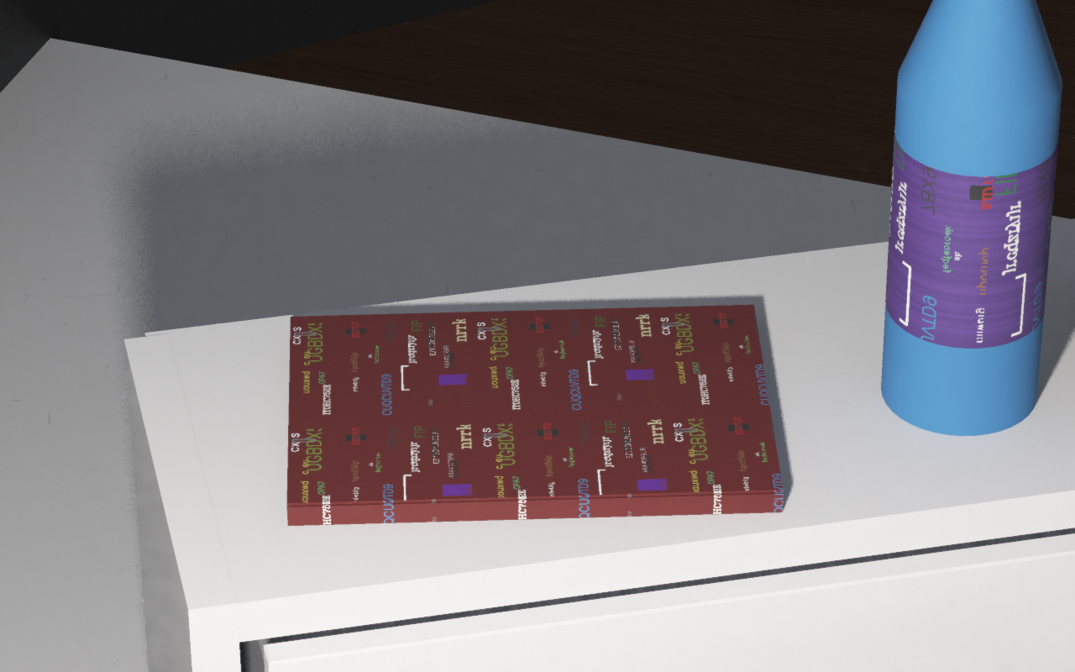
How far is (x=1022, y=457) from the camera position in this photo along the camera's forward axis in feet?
4.888

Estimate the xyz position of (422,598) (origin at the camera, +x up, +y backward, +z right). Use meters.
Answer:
(-0.095, -1.434, -0.042)

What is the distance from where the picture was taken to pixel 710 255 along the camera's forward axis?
214.5 cm

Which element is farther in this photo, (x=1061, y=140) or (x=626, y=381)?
(x=1061, y=140)

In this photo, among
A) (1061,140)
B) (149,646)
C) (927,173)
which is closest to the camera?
(927,173)

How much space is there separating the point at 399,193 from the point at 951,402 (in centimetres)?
74.9

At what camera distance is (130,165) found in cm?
222.4

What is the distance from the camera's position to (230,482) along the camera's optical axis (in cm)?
147.8

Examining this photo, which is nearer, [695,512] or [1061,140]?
[695,512]

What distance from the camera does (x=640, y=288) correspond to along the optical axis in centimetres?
158.7

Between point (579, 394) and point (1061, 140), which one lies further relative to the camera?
point (1061, 140)

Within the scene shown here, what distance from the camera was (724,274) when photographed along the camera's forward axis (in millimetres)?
1596

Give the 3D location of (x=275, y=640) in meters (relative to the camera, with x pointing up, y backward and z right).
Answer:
(-0.112, -1.466, -0.097)

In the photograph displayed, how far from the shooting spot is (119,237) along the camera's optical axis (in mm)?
2162

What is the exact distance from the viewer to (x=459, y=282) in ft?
6.966

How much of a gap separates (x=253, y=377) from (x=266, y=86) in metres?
0.780

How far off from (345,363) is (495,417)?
0.224 ft

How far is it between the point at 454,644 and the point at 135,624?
0.473 m

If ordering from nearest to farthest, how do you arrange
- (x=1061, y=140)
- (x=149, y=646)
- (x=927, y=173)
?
(x=927, y=173) < (x=149, y=646) < (x=1061, y=140)

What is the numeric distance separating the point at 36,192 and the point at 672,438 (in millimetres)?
797

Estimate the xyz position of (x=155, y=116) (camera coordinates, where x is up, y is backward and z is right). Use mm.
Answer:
(126, -2269, -218)

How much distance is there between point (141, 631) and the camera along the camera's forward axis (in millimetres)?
1874
